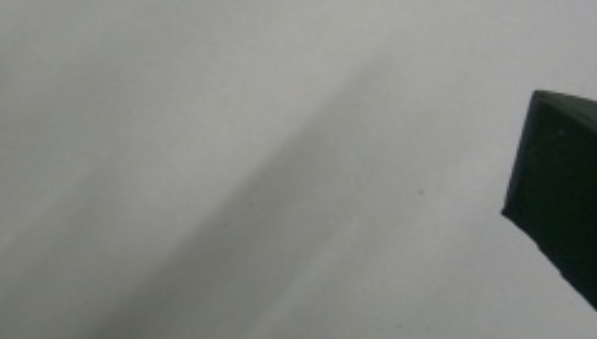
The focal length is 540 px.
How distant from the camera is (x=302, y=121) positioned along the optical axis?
0.140 metres

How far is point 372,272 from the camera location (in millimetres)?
140

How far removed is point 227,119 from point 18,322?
6.6 cm

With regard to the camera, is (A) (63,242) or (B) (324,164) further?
(B) (324,164)

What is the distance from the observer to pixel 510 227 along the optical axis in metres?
0.155

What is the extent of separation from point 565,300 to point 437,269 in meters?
0.038

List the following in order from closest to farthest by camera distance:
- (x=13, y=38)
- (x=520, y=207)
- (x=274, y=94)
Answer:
1. (x=520, y=207)
2. (x=13, y=38)
3. (x=274, y=94)

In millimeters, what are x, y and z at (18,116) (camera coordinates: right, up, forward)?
(-64, 12, 116)

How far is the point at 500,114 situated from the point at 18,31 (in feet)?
0.422

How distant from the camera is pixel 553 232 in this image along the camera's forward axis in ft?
0.299

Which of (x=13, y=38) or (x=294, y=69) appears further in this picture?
(x=294, y=69)

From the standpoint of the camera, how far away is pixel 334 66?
145 millimetres

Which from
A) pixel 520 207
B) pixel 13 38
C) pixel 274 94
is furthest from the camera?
pixel 274 94

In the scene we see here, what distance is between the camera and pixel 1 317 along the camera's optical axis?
0.110 metres

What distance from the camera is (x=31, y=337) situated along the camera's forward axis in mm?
112

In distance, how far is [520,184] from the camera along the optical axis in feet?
0.318

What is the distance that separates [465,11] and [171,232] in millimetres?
103

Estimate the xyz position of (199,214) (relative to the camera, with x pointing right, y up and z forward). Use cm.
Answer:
(-2.4, -1.1, 12.8)

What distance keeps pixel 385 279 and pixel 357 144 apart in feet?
0.113

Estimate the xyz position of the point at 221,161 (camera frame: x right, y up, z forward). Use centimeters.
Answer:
(-1.9, 0.2, 13.1)

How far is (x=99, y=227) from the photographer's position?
0.119 m

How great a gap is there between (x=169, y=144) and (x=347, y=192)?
0.152 ft

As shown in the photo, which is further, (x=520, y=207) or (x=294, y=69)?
(x=294, y=69)
